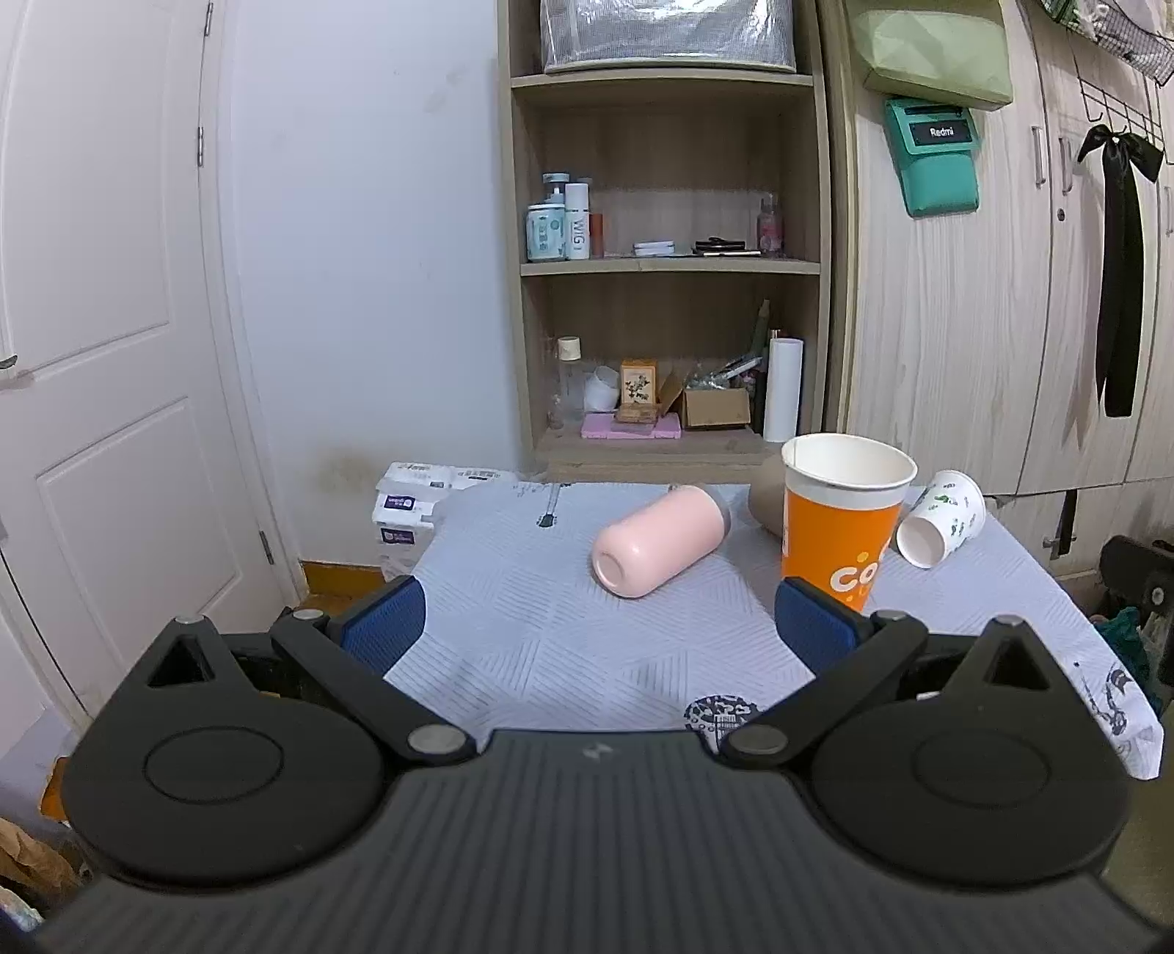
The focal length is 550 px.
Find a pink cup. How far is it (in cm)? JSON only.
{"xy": [657, 540], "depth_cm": 40.9}
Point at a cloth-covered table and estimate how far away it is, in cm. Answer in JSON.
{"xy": [558, 632], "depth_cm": 38.3}
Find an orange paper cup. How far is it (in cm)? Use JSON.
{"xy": [841, 524], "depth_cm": 30.2}
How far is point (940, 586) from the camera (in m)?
0.393
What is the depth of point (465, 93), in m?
0.996
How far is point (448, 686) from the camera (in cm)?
32.9
